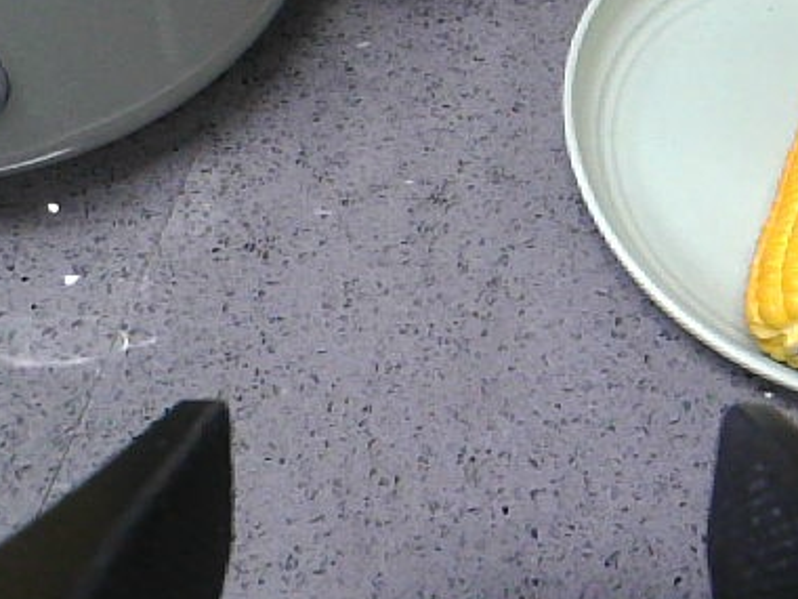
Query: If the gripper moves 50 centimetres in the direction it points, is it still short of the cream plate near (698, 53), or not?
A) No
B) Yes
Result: A
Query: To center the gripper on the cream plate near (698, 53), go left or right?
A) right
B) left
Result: A
